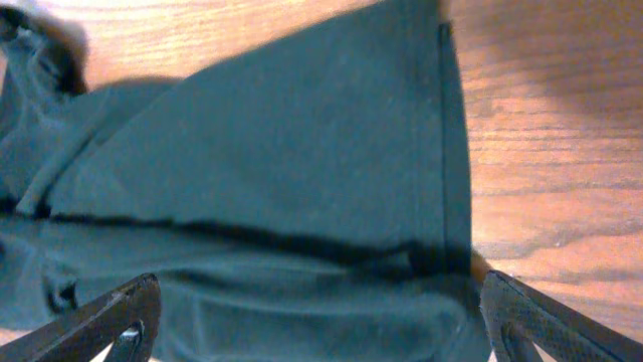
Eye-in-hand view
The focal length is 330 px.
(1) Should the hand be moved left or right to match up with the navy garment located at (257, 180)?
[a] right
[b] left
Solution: [b] left
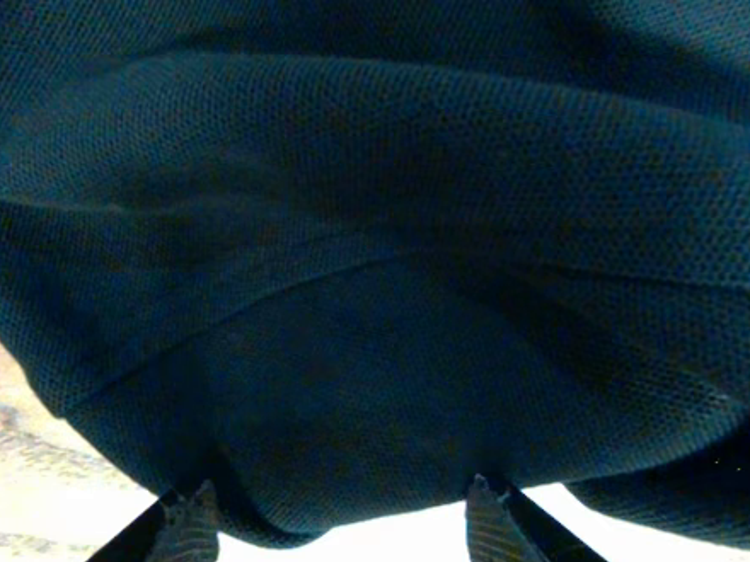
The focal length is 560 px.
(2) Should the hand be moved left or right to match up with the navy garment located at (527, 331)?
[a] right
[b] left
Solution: [a] right
